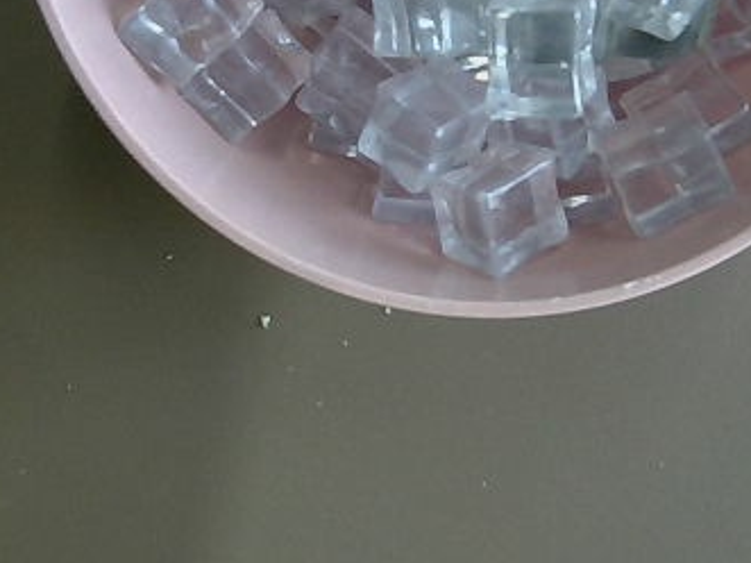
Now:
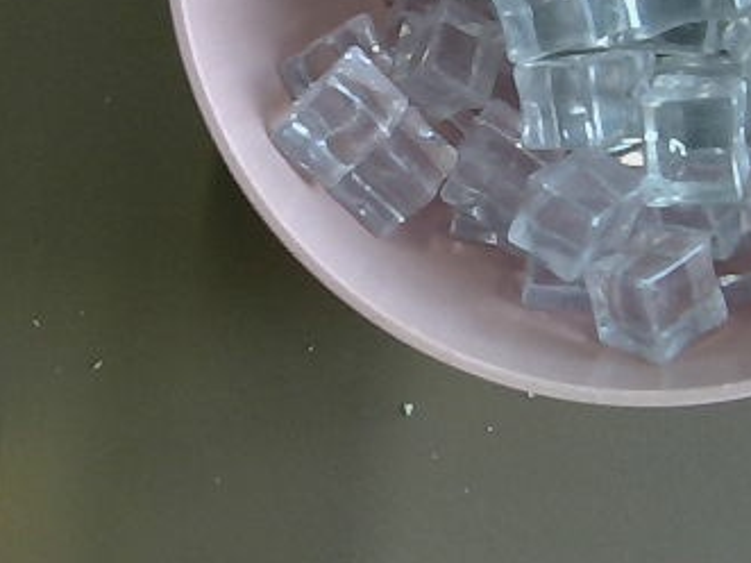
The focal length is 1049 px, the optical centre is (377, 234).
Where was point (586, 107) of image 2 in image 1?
[435, 15]
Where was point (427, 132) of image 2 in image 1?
[286, 38]
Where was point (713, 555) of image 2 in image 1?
[557, 473]
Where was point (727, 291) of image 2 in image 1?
[572, 212]
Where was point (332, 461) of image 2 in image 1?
[187, 372]
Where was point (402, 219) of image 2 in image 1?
[255, 124]
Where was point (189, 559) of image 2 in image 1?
[38, 465]
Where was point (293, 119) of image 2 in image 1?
[142, 13]
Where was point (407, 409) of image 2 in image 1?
[264, 321]
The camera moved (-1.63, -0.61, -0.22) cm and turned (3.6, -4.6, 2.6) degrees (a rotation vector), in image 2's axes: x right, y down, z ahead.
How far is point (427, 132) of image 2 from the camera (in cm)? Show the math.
In image 1: (286, 38)
Lens distortion: small
Without the rotation = (286, 38) rotated by (-3.6, 4.6, -2.6) degrees = (364, 109)
Parallax in x = 364 - 427 = -63 px
Pixels from centre = 364 - 377 = -13 px
Depth = (focal length * move right - pixels from centre * move ahead) / parallax = (1049 * (-1.63) - (-13) * (-0.22)) / (-63) = (-1709.87 - 2.86) / (-63) = -1712.73 / (-63) = 27.2 cm
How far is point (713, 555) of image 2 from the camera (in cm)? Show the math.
In image 1: (557, 473)
Lens distortion: small
Without the rotation = (557, 473) rotated by (-3.6, 4.6, -2.6) degrees = (661, 538)
Parallax in x = 661 - 713 = -52 px
Pixels from centre = 661 - 377 = 284 px
Depth = (focal length * move right - pixels from centre * move ahead) / parallax = (1049 * (-1.63) - 284 * (-0.22)) / (-52) = (-1709.87 - (-62.48)) / (-52) = -1647.39 / (-52) = 31.7 cm
